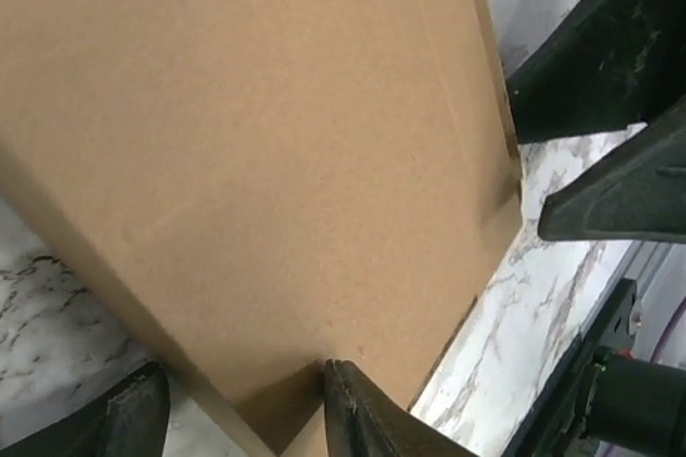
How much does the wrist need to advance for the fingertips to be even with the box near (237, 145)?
1.5 centimetres
